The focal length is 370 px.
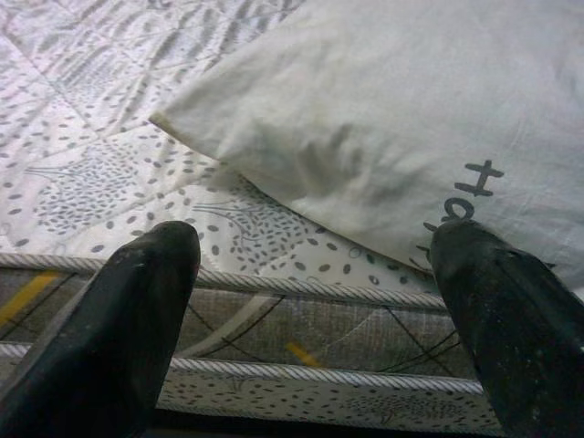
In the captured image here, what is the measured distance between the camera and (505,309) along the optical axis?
6.8 centimetres

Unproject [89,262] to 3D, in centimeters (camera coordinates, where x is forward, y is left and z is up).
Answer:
(24.5, 13.6, -2.9)

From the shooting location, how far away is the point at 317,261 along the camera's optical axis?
0.264 metres

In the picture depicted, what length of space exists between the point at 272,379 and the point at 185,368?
0.065m

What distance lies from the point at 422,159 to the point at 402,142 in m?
0.015

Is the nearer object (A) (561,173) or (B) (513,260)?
(B) (513,260)

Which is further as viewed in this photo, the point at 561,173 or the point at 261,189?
the point at 261,189

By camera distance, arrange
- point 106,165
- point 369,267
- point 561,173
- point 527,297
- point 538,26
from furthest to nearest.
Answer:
point 106,165 → point 369,267 → point 538,26 → point 561,173 → point 527,297

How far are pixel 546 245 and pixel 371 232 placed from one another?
96 mm

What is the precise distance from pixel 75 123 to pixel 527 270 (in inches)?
15.40

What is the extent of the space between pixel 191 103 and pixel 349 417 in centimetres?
31.4

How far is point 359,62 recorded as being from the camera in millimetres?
223

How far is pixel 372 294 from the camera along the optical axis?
0.823 feet

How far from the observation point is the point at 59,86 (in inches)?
15.53

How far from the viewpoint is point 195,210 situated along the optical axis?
0.938 feet

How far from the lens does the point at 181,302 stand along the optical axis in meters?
0.089

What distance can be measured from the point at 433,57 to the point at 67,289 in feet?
0.893

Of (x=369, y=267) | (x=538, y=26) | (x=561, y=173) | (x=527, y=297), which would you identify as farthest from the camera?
(x=369, y=267)

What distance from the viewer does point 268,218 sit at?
0.287m

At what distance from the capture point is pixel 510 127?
0.183m

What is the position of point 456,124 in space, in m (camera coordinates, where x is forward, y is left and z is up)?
(0.193, -0.085, 0.049)

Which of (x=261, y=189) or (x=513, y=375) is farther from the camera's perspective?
(x=261, y=189)

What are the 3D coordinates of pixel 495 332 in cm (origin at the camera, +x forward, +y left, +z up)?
(7.1, -3.9, -2.2)
